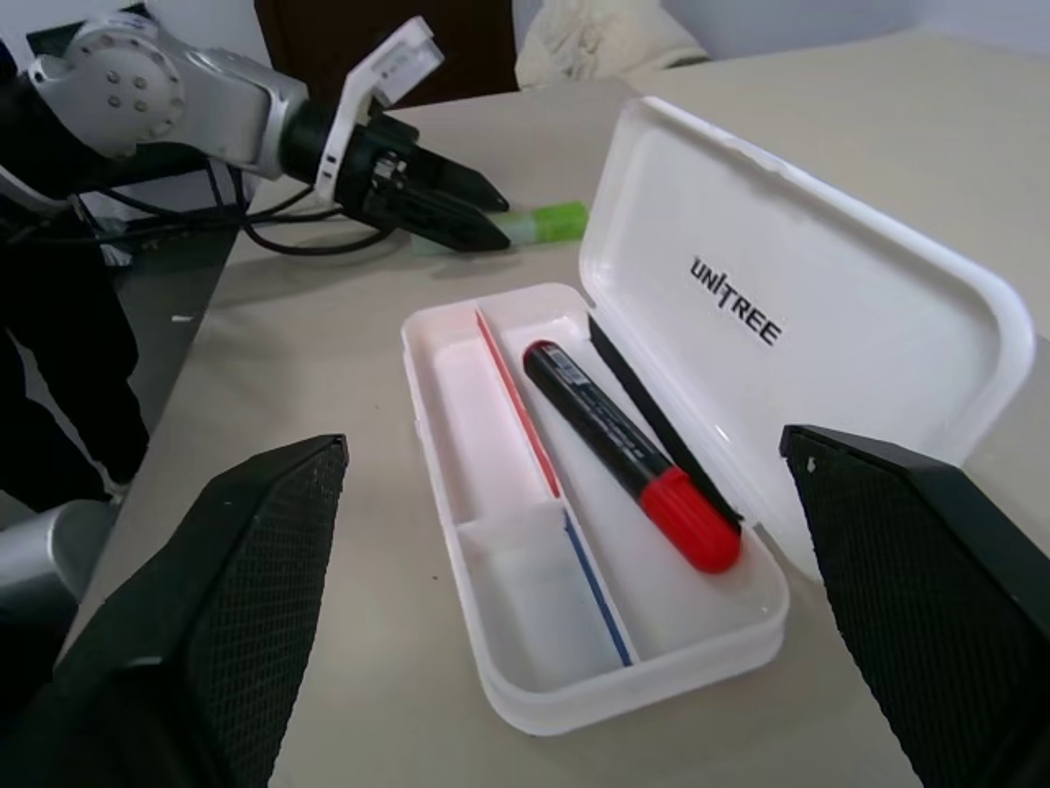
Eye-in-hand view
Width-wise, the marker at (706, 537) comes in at 1.6 cm.
